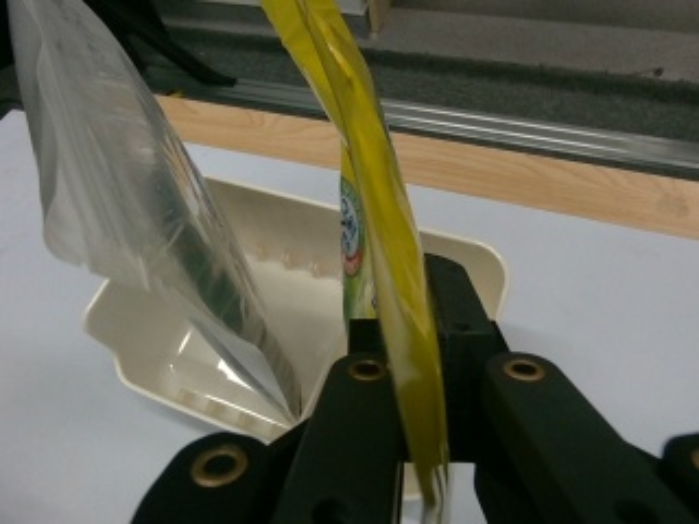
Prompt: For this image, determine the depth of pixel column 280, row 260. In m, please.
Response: Pixel column 280, row 260 sits about 0.385m away.

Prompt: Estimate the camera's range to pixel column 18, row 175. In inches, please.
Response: That's 19.6in.

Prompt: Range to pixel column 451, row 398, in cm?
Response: That's 7.8cm.

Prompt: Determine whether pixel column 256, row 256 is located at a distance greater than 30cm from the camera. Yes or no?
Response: Yes

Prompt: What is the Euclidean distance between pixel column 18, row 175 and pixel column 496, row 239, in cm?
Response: The distance is about 47.6cm.

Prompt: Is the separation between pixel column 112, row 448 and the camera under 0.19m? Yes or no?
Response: No

